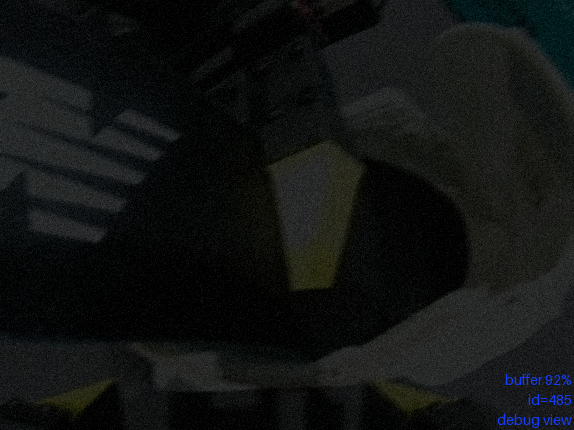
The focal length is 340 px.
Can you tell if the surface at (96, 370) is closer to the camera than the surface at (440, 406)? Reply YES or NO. NO
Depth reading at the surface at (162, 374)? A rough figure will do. 16 centimetres
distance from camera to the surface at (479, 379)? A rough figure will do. 18 centimetres
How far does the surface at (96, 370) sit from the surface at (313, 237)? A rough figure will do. 16 centimetres
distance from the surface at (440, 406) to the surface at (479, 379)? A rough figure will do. 14 centimetres
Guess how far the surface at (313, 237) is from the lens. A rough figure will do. 9 centimetres
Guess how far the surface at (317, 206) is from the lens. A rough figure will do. 9 centimetres
